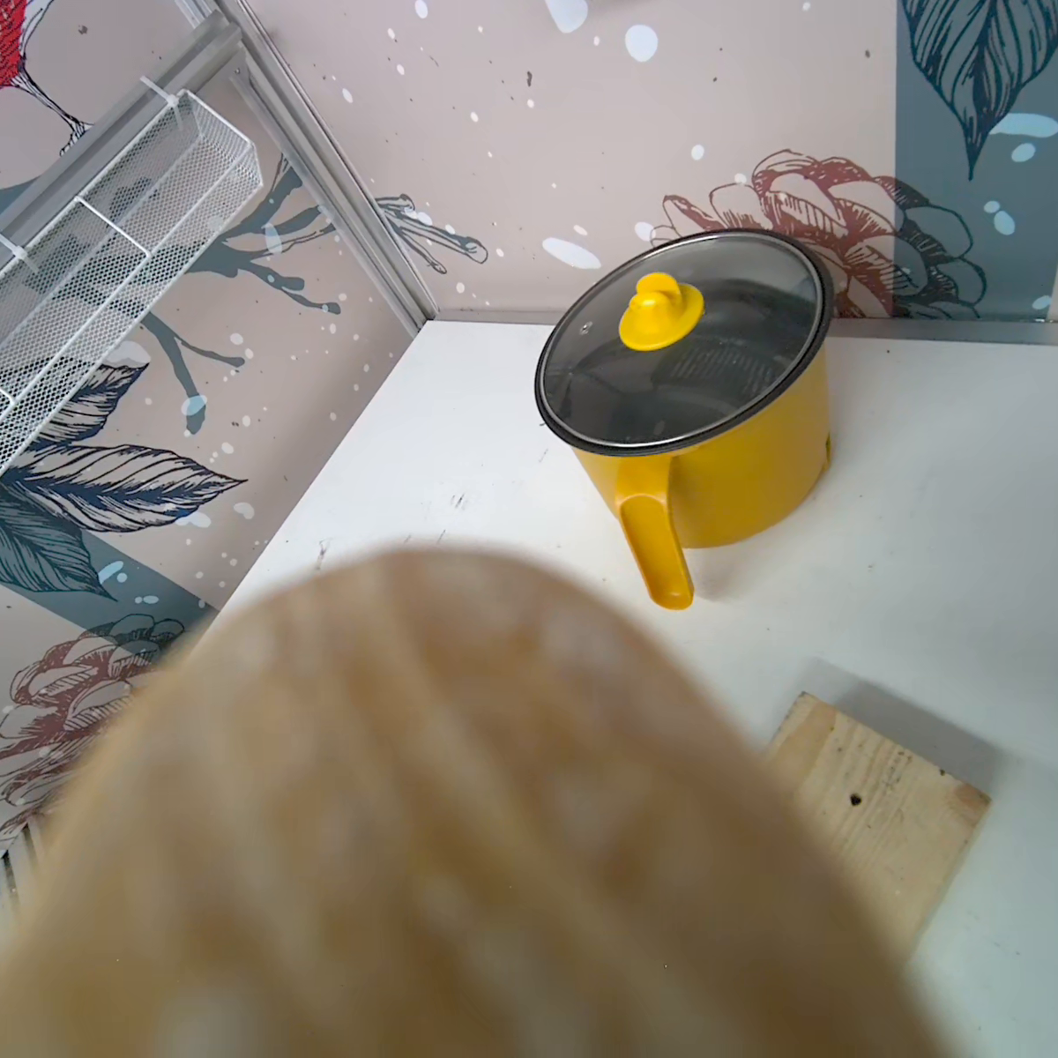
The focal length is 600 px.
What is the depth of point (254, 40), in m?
0.602
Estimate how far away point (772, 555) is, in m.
0.388
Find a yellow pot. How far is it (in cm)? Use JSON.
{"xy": [682, 398], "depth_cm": 32.9}
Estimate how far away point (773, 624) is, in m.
0.366
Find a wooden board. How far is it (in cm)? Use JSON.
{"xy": [894, 813], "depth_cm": 26.1}
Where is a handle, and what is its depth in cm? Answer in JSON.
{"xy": [641, 482], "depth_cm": 32.5}
